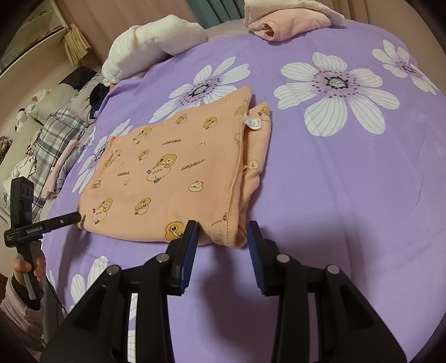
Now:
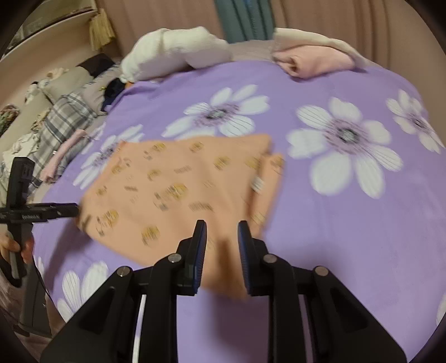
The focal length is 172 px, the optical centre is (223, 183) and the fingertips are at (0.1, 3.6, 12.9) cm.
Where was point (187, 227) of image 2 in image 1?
[180, 187]
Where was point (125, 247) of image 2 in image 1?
[120, 228]
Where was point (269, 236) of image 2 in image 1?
[265, 182]
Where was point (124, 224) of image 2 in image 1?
[118, 207]
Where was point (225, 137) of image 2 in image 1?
[208, 104]
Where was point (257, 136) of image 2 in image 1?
[238, 90]
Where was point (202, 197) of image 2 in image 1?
[192, 159]
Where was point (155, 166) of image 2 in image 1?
[144, 147]
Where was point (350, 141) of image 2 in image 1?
[340, 87]
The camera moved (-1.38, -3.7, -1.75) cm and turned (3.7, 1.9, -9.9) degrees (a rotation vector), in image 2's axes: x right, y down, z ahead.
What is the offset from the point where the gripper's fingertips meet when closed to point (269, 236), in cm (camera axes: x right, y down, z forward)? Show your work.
Match in image 1: (265, 182)
Lens distortion: small
Without the rotation = (265, 182) rotated by (-3.7, -1.9, 9.9) degrees = (258, 200)
Shift in y = 200 - 236 = -36 px
Pixels from centre = 200 - 183 = 17 px
Depth = (focal length * move down - pixels from centre * move ahead) / shift = (172 * (-3.7) - 17 * (-1.75)) / (-36) = (-636.4 - (-29.75)) / (-36) = -606.65 / (-36) = 16.9 cm
Right of the camera ≈ 4.8 cm
Down from the camera ≈ 5.5 cm
From the fingertips = (right, down, depth) - fingertips = (4.8, 5.5, 16.9) - (0.1, 3.6, 12.9) = (4.7, 1.9, 4.0) cm
Between the fingers? no
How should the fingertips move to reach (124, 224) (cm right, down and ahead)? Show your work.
Match in image 1: (118, 207)
Lens distortion: too large to triangulate
Depth ≈ 21.5 cm
Right of the camera ≈ -14.4 cm
Down from the camera ≈ 6.0 cm
From the fingertips = (right, down, depth) - fingertips = (-14.4, 6.0, 21.5) - (0.1, 3.6, 12.9) = (-14.5, 2.4, 8.6) cm
Between the fingers? no
